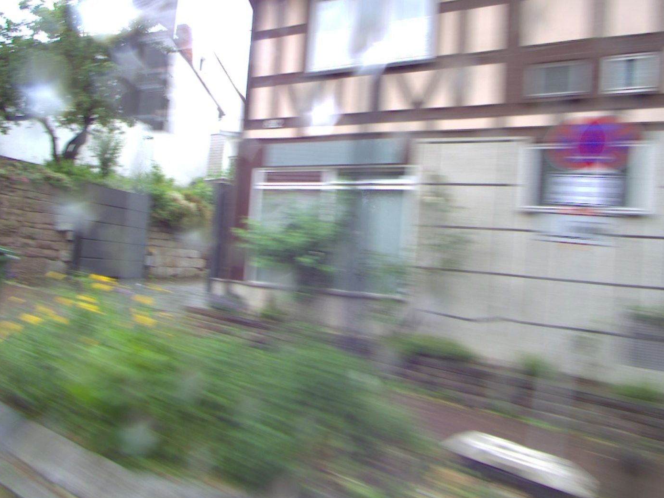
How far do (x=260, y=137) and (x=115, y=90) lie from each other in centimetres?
439

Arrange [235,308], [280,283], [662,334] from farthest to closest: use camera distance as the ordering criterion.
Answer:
1. [280,283]
2. [235,308]
3. [662,334]

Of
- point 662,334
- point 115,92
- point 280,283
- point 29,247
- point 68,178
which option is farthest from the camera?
point 68,178

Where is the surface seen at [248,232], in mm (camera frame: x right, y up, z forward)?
(-1313, 245, 7263)

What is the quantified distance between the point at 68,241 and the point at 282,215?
719 centimetres

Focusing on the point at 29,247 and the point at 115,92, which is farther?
the point at 29,247

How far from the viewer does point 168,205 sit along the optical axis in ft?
44.0

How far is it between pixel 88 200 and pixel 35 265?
1.89 metres

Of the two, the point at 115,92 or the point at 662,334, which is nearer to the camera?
the point at 115,92

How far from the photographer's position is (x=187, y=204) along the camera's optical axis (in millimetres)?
14326

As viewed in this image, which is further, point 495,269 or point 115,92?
point 495,269

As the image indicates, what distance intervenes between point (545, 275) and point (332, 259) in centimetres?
283

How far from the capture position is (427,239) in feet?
20.4

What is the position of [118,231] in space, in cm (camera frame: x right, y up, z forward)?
(-558, 43, 1203)

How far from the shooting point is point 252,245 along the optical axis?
23.5ft

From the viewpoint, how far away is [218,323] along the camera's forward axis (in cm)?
654

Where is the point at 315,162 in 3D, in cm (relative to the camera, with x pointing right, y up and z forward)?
(-26, 124, 708)

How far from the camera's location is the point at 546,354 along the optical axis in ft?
19.3

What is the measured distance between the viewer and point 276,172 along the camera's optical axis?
24.6 feet

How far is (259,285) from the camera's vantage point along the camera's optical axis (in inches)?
293

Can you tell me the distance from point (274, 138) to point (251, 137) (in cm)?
42

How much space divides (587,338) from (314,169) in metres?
4.17

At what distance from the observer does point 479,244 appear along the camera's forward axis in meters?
6.19
